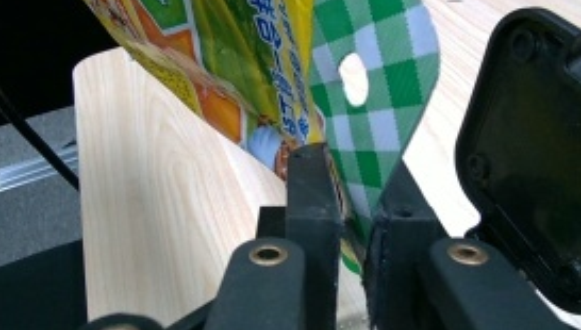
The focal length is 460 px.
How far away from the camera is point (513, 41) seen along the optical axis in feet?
0.45

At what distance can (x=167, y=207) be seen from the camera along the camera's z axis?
0.32 m

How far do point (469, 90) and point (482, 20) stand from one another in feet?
0.37

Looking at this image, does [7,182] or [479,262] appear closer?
[479,262]

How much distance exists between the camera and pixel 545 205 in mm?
137

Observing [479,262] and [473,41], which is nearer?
[479,262]

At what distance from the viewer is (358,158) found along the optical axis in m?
0.09

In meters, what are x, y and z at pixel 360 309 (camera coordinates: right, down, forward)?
(0.037, 0.076, 0.244)

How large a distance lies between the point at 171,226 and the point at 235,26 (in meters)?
0.20

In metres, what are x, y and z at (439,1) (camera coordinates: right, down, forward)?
(0.152, -0.167, 0.463)

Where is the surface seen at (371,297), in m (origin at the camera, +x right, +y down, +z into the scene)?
(0.015, 0.025, 0.088)

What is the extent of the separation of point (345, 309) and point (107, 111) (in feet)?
0.90

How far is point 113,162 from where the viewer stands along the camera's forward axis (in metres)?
0.35

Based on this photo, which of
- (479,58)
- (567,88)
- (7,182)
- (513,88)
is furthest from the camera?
(7,182)

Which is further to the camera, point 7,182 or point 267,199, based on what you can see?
point 7,182

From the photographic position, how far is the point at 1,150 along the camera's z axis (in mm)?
1366

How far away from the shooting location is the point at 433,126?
1.101ft

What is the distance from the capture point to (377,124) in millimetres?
79

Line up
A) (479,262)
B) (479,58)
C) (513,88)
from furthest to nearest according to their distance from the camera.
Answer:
(479,58) → (513,88) → (479,262)

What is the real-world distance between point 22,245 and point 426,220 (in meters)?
1.25

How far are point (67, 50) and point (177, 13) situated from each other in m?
1.26

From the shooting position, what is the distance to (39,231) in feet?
3.75

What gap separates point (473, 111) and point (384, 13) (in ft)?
0.34
